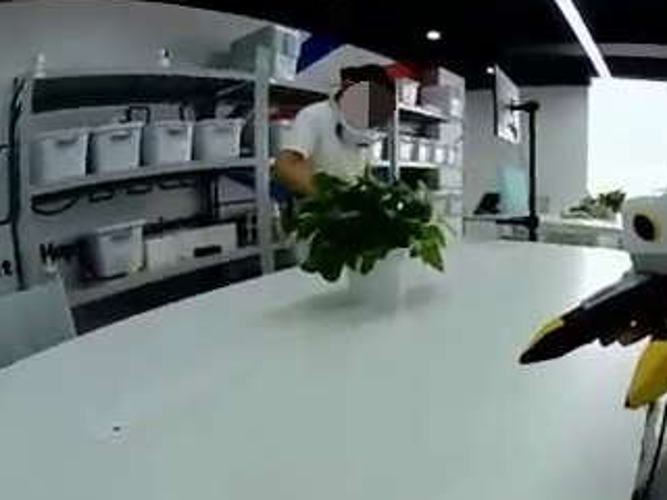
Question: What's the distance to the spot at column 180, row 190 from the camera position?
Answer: approx. 293.0 centimeters

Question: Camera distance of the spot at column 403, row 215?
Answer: approx. 96.6 centimeters

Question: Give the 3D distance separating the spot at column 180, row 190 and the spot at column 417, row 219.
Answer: approx. 238.3 centimeters

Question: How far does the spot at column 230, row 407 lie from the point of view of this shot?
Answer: approx. 55.6 centimeters

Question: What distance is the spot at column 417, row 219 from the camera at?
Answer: approx. 93.6 centimeters

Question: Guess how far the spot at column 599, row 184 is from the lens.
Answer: approx. 494.7 centimeters

